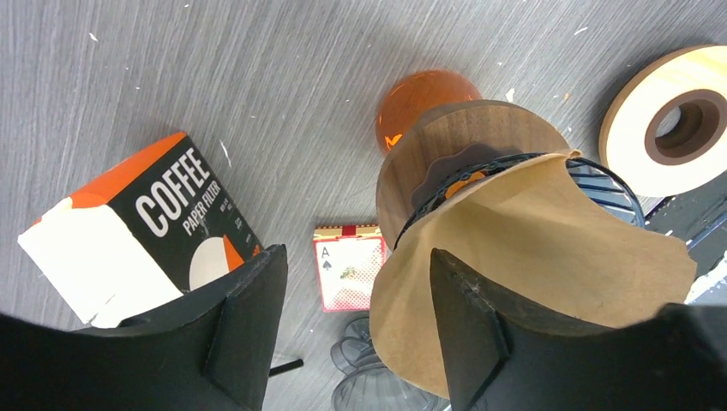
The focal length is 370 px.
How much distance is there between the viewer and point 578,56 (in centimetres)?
28.5

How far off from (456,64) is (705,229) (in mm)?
307

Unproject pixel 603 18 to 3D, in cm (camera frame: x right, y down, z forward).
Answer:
(17.8, -14.1, 27.2)

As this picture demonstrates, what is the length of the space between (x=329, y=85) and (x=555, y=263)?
212mm

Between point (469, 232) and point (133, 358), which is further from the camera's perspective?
point (469, 232)

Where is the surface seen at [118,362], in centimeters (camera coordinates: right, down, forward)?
(-3.3, 2.1, 4.9)

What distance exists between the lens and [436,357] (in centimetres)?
13.8

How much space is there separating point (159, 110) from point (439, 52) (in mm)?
228

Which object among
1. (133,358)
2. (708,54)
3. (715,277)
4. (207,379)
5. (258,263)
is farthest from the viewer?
(715,277)

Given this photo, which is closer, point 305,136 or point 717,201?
point 305,136

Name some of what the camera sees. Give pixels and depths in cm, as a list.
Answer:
- brown paper coffee filter (531, 248): 15.8 cm
- black ribbed dripper (600, 175): 12.8 cm
- wooden collar (455, 137): 17.3 cm

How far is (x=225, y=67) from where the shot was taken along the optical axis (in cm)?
28.4

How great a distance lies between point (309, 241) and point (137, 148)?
17.0 centimetres

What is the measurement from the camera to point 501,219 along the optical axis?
0.536 feet

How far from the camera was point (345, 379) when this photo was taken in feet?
1.16

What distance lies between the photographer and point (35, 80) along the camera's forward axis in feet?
0.94

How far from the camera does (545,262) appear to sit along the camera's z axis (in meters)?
0.15

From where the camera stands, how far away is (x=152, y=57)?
27.9cm
